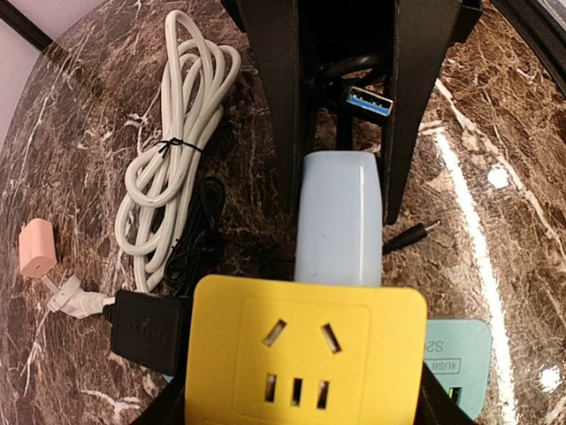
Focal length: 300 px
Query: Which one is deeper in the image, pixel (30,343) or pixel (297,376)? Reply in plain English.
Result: Pixel (30,343) is further.
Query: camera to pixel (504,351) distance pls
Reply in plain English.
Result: The depth is 4.6 inches.
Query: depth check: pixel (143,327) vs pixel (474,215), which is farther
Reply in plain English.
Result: Pixel (474,215) is further.
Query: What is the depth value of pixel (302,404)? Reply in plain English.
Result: It's 2.4 inches away.
